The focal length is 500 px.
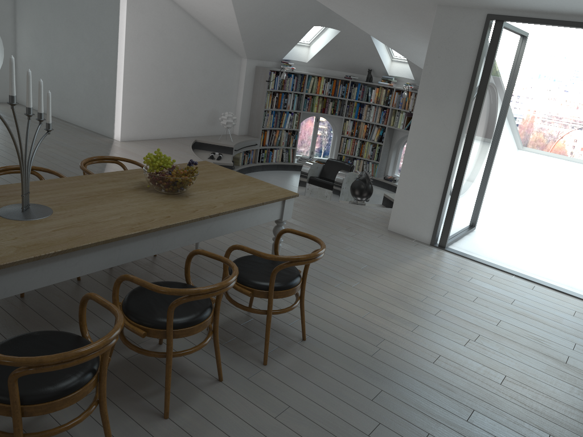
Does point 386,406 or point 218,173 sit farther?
point 218,173

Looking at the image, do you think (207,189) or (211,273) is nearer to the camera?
(207,189)

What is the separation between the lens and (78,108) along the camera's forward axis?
8.59m

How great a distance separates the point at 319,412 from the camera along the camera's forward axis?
272 centimetres

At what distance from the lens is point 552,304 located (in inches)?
178

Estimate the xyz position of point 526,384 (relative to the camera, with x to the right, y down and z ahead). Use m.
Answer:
(1.52, 1.17, 3.26)

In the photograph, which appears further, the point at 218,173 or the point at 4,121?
the point at 218,173

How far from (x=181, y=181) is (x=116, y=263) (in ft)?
2.41

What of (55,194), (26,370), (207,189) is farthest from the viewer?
(207,189)

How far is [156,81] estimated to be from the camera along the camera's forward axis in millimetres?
8237

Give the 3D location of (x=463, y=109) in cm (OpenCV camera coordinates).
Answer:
(174, -95, 509)

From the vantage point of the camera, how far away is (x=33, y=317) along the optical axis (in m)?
3.16

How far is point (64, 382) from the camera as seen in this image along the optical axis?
1.95 m

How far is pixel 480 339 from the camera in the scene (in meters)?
3.72

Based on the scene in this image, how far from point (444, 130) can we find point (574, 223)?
3.46 meters

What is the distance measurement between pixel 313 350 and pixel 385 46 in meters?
7.85

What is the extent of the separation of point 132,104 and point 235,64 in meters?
2.38

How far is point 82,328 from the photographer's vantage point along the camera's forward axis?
2.30 metres

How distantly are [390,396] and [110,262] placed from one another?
1.76 metres

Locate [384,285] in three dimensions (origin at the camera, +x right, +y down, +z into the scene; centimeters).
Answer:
(81, 71, 437)

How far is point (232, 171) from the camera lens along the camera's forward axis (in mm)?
4135

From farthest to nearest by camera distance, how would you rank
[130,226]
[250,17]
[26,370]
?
1. [250,17]
2. [130,226]
3. [26,370]

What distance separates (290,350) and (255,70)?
7526mm
